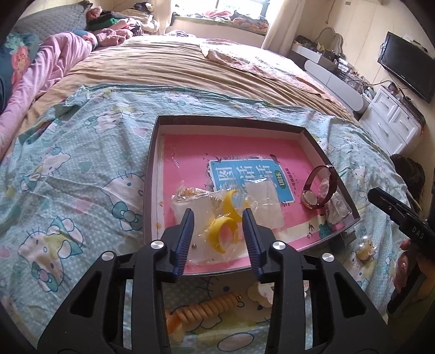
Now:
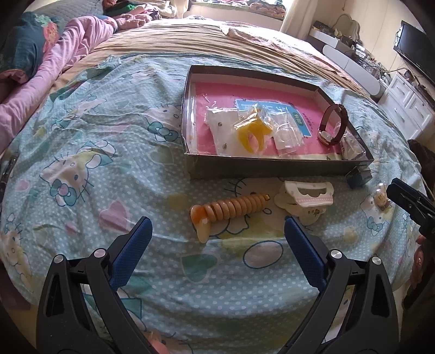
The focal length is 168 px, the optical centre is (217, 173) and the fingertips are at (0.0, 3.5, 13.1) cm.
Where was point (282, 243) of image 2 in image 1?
[253, 333]
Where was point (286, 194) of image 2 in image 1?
[258, 294]
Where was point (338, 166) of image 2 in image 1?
[320, 244]
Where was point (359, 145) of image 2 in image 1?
[345, 205]
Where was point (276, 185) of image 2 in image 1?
[250, 276]
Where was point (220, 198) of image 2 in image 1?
[192, 298]
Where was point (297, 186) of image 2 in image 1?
[271, 286]
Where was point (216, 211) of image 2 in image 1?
[188, 318]
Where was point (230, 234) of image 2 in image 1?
[205, 329]
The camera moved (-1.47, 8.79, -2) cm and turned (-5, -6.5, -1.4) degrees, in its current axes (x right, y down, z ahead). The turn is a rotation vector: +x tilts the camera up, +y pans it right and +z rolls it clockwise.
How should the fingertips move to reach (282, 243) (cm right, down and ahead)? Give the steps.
In image 1: (253, 333)
Lens distortion: too large to triangulate
Estimated depth ≈ 13.7 cm
Right of the camera ≈ 6.0 cm
Down from the camera ≈ 6.4 cm
Offset = (right, down, depth) − fingertips = (6.0, 6.4, 13.7) − (0.0, 3.5, 13.1) = (6.0, 2.9, 0.6) cm
Would the fingertips close on that exact spot? no
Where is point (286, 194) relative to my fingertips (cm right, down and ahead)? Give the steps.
In image 1: (258, 294)
Lens distortion: too large to triangulate
Estimated depth ≈ 15.4 cm
Right of the camera ≈ 6.8 cm
Down from the camera ≈ 2.0 cm
Offset = (right, down, depth) − fingertips = (6.8, 2.0, 15.4) − (0.0, 3.5, 13.1) = (6.8, -1.5, 2.3) cm
Would the fingertips close on that exact spot? no
